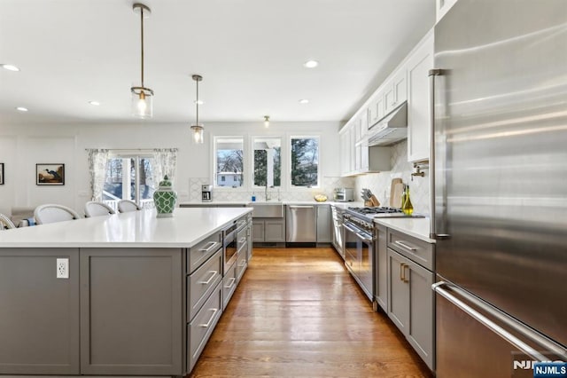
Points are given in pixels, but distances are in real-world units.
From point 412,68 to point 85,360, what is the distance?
312 centimetres

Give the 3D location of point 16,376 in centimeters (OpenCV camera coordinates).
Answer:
(-147, 103, 145)

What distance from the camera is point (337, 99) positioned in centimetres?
443

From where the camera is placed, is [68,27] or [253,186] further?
[253,186]

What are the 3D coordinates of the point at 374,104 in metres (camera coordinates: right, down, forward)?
(1.19, -1.11, 3.45)

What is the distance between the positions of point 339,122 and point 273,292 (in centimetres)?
422

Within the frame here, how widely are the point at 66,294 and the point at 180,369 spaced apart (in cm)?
75

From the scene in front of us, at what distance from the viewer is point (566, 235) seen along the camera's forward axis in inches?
25.8

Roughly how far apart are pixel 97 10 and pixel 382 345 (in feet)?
11.4

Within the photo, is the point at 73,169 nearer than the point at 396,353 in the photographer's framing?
No

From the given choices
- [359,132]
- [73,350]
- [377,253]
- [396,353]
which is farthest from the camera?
[359,132]

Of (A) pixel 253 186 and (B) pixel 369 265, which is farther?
(A) pixel 253 186

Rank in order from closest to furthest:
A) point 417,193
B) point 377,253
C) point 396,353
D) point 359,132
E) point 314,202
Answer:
point 396,353 < point 377,253 < point 417,193 < point 359,132 < point 314,202

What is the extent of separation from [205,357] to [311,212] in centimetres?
374

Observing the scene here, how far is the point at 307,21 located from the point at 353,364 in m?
2.71

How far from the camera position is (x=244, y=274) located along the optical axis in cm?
356

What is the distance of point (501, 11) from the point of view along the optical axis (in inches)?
32.8

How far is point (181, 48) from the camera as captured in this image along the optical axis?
2766 mm

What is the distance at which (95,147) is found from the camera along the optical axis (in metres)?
6.03

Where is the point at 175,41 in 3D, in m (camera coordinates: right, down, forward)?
(-1.07, -1.47, 2.63)

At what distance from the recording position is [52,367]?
144 cm

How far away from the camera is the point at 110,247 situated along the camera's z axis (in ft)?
4.69

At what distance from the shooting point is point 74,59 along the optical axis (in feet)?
9.91
